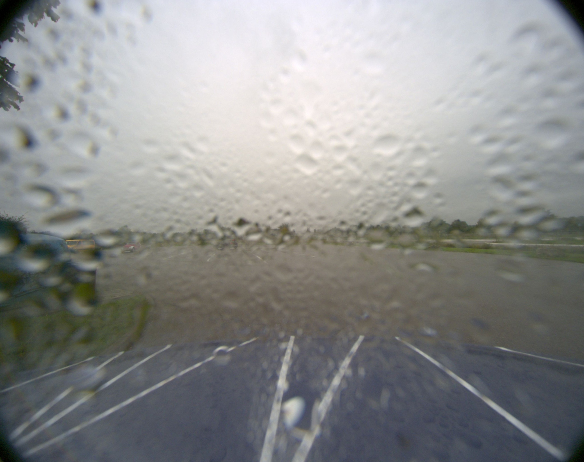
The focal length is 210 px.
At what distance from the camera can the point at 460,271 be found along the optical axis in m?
7.86

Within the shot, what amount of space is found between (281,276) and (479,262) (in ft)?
30.6

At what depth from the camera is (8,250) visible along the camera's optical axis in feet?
14.4

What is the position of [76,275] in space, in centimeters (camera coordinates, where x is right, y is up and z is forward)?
(-461, -89, 437)

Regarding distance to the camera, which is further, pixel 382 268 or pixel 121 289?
pixel 382 268

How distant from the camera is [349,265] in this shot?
35.0 ft

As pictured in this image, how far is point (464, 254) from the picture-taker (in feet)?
41.8

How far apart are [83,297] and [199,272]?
5.41 metres

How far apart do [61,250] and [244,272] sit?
5.84m

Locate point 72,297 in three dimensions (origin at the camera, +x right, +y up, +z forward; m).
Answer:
(-4.72, -1.37, 4.38)

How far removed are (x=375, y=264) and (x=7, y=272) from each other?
1208 cm

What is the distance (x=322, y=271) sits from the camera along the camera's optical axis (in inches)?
356

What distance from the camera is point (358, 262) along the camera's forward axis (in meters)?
11.8

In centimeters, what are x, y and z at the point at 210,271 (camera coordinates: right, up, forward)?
(-414, -189, 1021)

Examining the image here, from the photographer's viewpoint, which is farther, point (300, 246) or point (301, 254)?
point (300, 246)

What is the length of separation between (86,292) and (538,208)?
66.1 metres

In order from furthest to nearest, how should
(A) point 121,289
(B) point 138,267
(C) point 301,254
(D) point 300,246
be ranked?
(D) point 300,246
(C) point 301,254
(B) point 138,267
(A) point 121,289

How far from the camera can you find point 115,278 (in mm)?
8980

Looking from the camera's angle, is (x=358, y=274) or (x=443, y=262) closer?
(x=358, y=274)

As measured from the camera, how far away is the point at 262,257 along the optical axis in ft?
53.4

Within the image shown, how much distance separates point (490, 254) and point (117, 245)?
103682mm

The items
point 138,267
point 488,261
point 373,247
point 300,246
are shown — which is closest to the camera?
point 488,261

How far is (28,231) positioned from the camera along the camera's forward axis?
27.1 ft
